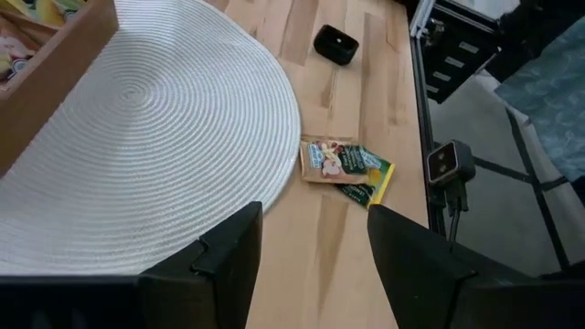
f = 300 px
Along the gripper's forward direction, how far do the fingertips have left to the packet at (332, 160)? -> About 21.7 cm
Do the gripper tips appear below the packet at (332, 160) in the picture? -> Yes
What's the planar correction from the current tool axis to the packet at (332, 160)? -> 3.1 cm right, 5.1 cm down
